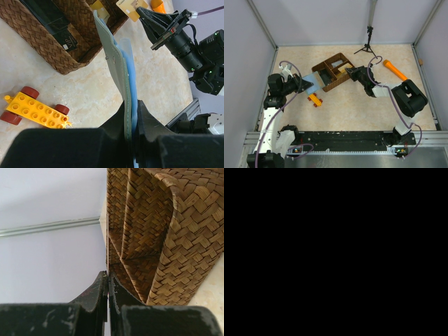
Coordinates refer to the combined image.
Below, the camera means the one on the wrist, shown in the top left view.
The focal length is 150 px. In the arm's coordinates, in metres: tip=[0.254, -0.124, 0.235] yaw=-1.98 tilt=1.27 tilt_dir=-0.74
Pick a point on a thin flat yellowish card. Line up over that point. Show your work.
Thin flat yellowish card: at (131, 7)
Going straight down, the gripper lands at: (57, 112)
Error right in the image ≈ 0.088 m
Error up in the image ≈ 0.227 m
Image right, in the arm's axes = (cos(yaw), sin(yaw)) = (cos(-1.98), sin(-1.98)) = (-0.398, -0.917)
Image up, in the arm's axes = (-sin(yaw), cos(yaw)) = (0.917, -0.398)
Move = error right × image right + error up × image up = 0.088 × (-0.398, -0.917) + 0.227 × (0.917, -0.398) = (0.173, -0.171) m
New position = tip + move = (0.254, -0.124) + (0.173, -0.171) = (0.427, -0.295) m
Distance to move = √(0.173² + (-0.171)²) = 0.243 m
Already lined up (within 0.02 m)? 0.243 ≥ 0.02, so no
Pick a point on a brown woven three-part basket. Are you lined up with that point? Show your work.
Brown woven three-part basket: at (35, 38)
Going straight down, the gripper lands at: (57, 112)
Error right in the image ≈ -0.059 m
Error up in the image ≈ 0.121 m
Image right, in the arm's axes = (cos(yaw), sin(yaw)) = (cos(-1.98), sin(-1.98)) = (-0.398, -0.917)
Image up, in the arm's axes = (-sin(yaw), cos(yaw)) = (0.917, -0.398)
Move = error right × image right + error up × image up = -0.059 × (-0.398, -0.917) + 0.121 × (0.917, -0.398) = (0.134, 0.006) m
New position = tip + move = (0.254, -0.124) + (0.134, 0.006) = (0.388, -0.118) m
Distance to move = √(0.134² + 0.006²) = 0.134 m
Lined up (within 0.02 m)? 0.134 ≥ 0.02, so no
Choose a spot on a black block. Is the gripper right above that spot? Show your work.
Black block: at (52, 21)
Going straight down, the gripper lands at: (57, 112)
Error right in the image ≈ -0.029 m
Error up in the image ≈ 0.188 m
Image right, in the arm's axes = (cos(yaw), sin(yaw)) = (cos(-1.98), sin(-1.98)) = (-0.398, -0.917)
Image up, in the arm's axes = (-sin(yaw), cos(yaw)) = (0.917, -0.398)
Move = error right × image right + error up × image up = -0.029 × (-0.398, -0.917) + 0.188 × (0.917, -0.398) = (0.184, -0.048) m
New position = tip + move = (0.254, -0.124) + (0.184, -0.048) = (0.438, -0.172) m
Distance to move = √(0.184² + (-0.048)²) = 0.190 m
Lined up (within 0.02 m)? 0.190 ≥ 0.02, so no
